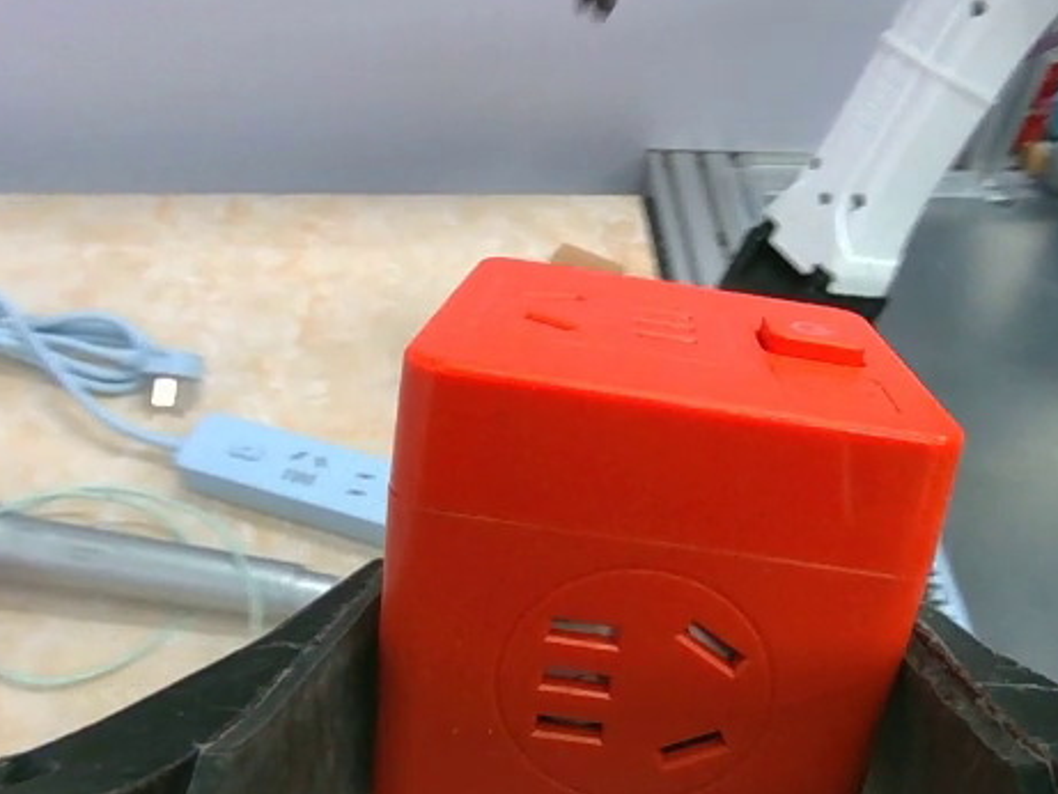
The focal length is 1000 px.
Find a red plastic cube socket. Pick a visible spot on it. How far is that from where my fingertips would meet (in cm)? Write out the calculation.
Where the fingertips would meet: at (622, 593), depth ≈ 14.9 cm
Red plastic cube socket: at (659, 567), depth ≈ 10.5 cm
Ahead = object depth - fingertip depth = 10.5 - 14.9 = -4.4 cm
Right of the fingertips ≈ 0.4 cm
Down from the fingertips ≈ -0.8 cm
Total distance = √(ahead² + right² + down²) = √((-4.4)² + 0.4² + (-0.8)²) = 4.5 cm
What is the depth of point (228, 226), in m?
0.744
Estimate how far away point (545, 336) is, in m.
0.111
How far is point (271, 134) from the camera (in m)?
0.794
